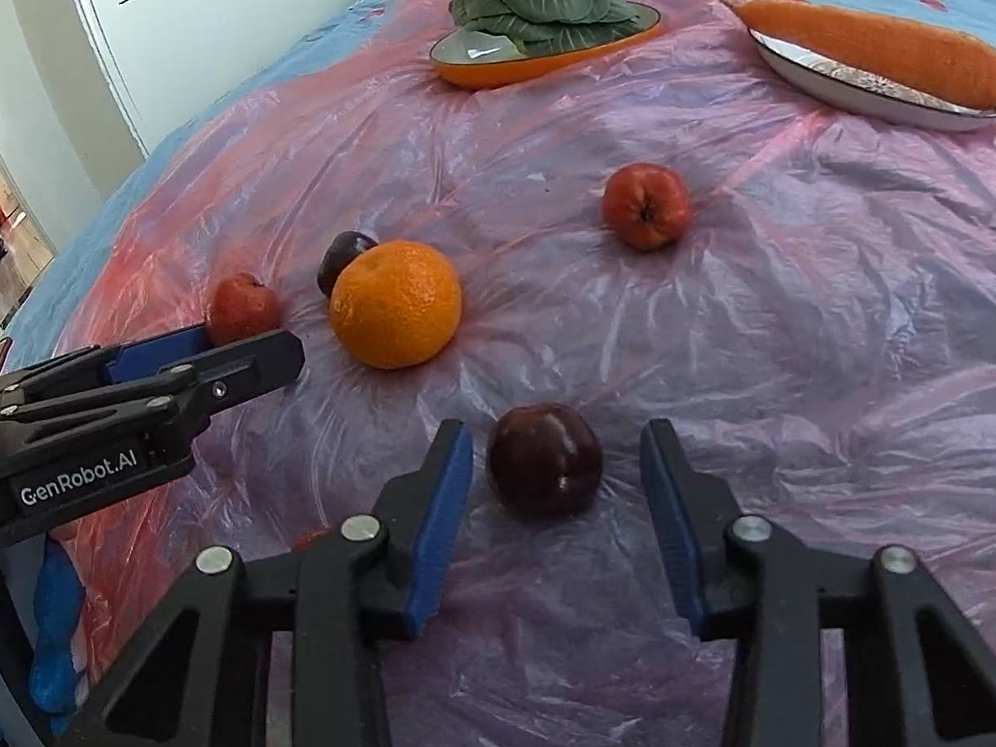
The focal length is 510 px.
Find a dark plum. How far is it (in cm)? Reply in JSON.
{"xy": [542, 460], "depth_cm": 11.7}
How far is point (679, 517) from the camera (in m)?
0.081
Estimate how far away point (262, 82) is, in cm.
47.6
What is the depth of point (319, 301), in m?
0.189
